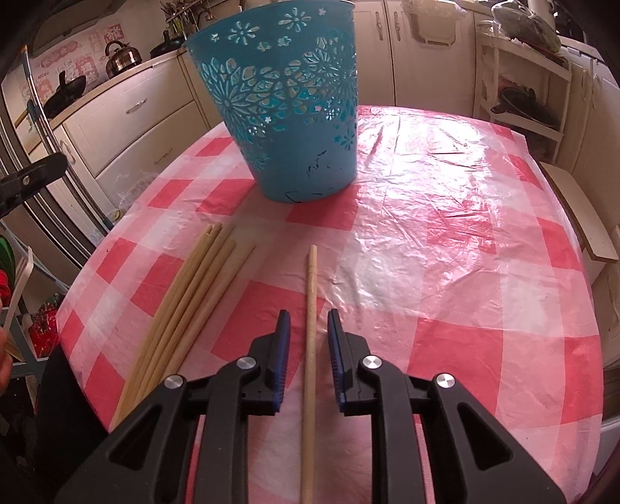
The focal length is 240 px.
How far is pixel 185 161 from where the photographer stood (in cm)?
31.3

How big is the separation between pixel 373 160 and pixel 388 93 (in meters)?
0.922

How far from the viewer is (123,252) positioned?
0.214 m

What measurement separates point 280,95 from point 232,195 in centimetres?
12.9

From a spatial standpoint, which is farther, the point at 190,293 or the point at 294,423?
the point at 190,293

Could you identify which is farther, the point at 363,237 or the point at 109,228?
the point at 109,228

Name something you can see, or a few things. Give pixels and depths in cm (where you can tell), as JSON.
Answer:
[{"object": "white rack", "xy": [523, 89]}, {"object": "table", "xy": [465, 252], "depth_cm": 13.7}, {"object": "single wooden chopstick", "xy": [310, 310], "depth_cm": 13.7}]

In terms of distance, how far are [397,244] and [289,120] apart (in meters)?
0.110

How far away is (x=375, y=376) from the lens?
70mm

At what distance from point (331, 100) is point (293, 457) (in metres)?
0.209

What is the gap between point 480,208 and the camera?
15.7 centimetres

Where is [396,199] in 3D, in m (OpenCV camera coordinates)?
(0.071, -0.050, 0.182)

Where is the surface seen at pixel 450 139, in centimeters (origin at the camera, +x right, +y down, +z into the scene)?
(17.1, -14.6, 22.5)

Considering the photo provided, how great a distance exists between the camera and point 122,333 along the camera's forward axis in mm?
147

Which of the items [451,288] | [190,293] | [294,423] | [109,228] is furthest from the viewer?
[109,228]

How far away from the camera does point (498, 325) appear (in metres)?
0.101

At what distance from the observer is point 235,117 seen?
5.48 inches

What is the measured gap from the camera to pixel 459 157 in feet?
0.664
